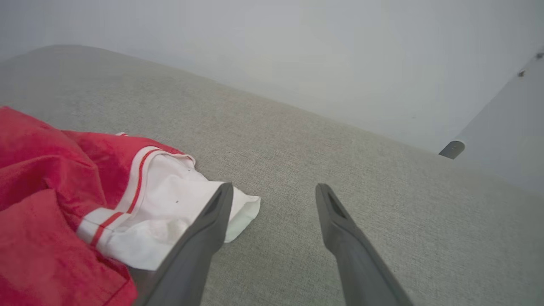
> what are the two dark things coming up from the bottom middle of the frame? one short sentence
They are the gripper's two fingers.
> Looking from the camera, how much further away is the surface at (190, 119) than the spot at (170, 212)?
About 126 millimetres
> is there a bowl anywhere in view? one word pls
No
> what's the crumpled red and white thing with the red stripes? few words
a piece of fabric, maybe clothing
> How far does the camera sit from the surface at (410, 205)?
About 239 millimetres
